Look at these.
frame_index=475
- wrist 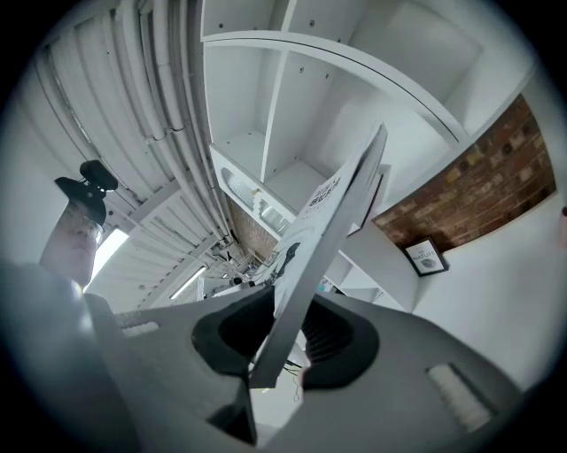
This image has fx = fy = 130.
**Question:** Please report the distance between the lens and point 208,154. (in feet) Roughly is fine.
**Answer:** approx. 4ft

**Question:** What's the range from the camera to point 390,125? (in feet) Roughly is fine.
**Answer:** approx. 1ft

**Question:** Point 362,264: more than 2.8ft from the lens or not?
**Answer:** no

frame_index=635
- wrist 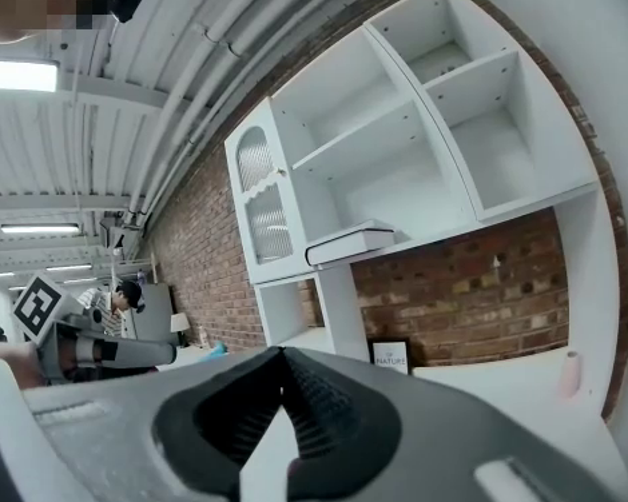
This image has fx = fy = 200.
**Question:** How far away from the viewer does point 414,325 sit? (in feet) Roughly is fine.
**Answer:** approx. 2ft

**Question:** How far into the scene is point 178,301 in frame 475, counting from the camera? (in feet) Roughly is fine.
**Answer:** approx. 11ft

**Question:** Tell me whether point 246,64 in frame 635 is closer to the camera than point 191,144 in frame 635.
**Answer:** yes

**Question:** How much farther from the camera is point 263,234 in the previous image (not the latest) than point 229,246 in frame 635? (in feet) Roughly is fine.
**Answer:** 2ft

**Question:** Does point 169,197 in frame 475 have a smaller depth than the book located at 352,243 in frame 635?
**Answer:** no

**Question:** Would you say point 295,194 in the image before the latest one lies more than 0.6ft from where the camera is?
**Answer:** yes

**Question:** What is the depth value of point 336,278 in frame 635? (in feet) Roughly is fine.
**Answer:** approx. 2ft

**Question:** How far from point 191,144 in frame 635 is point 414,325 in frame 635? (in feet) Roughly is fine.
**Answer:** approx. 6ft

